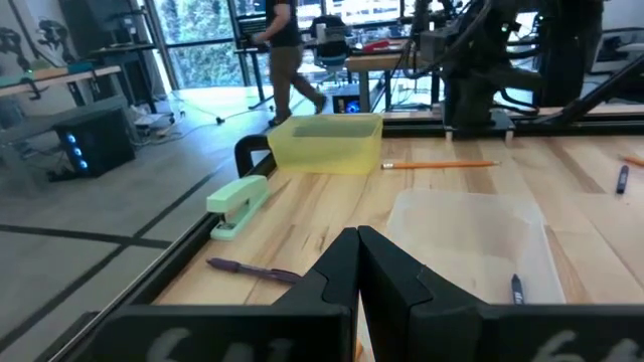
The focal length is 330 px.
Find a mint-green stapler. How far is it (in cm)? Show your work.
Location: (235, 201)
Edge pixels: (220, 189), (250, 218)
Span in pixels = sqrt((250 - 220)**2 + (218 - 189)**2) = 42 px
Physical span ~ 5.8 cm
Distance from the camera = focal length * physical span / span in pixels = 330 * 5.8 / 42 = 45.6 cm
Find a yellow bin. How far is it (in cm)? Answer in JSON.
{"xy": [325, 144], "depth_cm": 53.2}
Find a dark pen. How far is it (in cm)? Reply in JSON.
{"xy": [222, 264], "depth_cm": 35.4}
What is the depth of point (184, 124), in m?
4.057
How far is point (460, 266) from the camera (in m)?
0.325
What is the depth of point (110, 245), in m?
1.895
